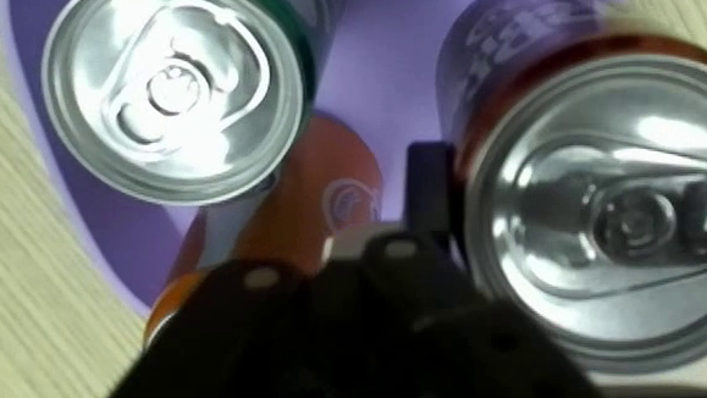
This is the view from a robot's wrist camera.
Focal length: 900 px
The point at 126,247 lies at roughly 309 mm from the camera.
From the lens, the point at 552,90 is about 132 mm away.
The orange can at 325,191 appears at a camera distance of 268 mm.
